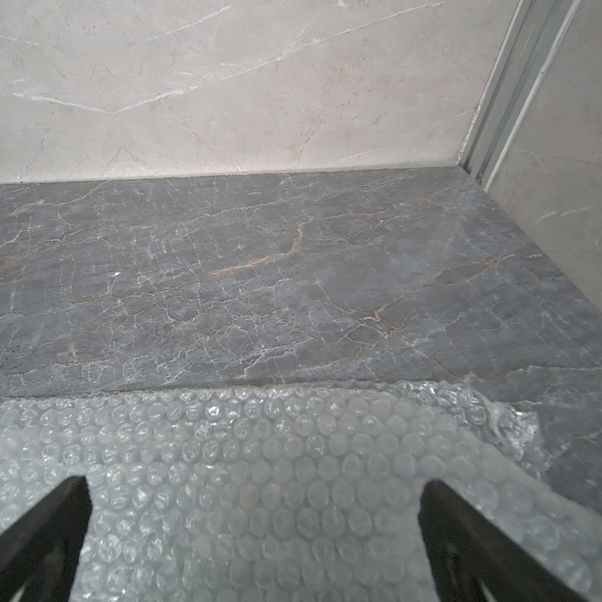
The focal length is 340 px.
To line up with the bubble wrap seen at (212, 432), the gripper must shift left.
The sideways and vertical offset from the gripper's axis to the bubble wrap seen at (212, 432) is 2.9 cm to the left and 5.8 cm down.
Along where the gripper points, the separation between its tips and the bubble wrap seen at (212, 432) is 7.6 cm.
